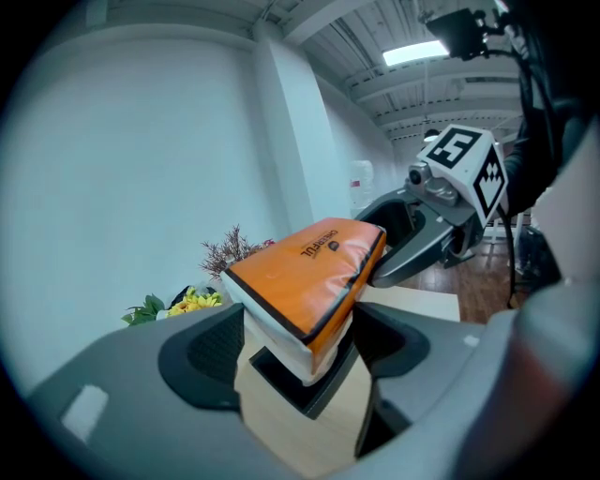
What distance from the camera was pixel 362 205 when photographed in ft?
4.567

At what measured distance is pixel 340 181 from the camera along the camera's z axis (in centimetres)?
116.2

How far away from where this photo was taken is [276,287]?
75 mm

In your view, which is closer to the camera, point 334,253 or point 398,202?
point 334,253

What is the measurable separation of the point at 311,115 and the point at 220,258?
3.859 ft

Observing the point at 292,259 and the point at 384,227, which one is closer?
the point at 292,259

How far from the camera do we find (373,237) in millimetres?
125

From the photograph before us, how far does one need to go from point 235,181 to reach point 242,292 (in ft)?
2.949

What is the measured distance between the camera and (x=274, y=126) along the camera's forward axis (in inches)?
33.52

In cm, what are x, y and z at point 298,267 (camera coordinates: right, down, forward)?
(0.0, 1.9, 8.7)

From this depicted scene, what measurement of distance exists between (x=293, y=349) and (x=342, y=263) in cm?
6.1

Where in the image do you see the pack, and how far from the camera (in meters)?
[305,273], 0.083 meters

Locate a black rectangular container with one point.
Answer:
[303, 397]

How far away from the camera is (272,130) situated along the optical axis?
87.7cm

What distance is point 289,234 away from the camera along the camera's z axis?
113.2cm

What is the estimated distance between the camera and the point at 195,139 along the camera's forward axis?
1.954ft

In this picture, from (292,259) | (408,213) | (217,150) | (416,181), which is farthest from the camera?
(217,150)

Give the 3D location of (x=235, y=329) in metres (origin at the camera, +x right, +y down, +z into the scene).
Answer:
(-0.036, 0.053, 0.068)

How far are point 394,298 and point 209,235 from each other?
0.905 meters
